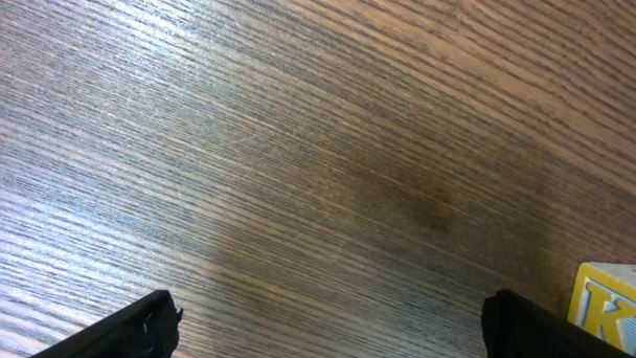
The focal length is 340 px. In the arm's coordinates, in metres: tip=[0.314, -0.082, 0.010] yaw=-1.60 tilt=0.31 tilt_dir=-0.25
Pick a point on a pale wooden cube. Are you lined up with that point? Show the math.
Pale wooden cube: pixel (619, 304)
Where the gripper would land: (328, 276)
Error right in the image ≈ 0.090 m
Error up in the image ≈ -0.002 m
Image right, in the arm's axes = (cos(yaw), sin(yaw)) = (cos(-1.60), sin(-1.60)) = (-0.029, -1.000)
Image up, in the arm's axes = (-sin(yaw), cos(yaw)) = (1.000, -0.029)
Move = error right * image right + error up * image up = 0.090 * (-0.029, -1.000) + (-0.002) * (1.000, -0.029) = (-0.005, -0.090) m
Goal = tip + move = (0.314, -0.082) + (-0.005, -0.090) = (0.309, -0.172) m
Length of the move = sqrt((-0.005)^2 + (-0.090)^2) = 0.090 m
Lined up (within 0.02 m)? 0.090 >= 0.02, so no
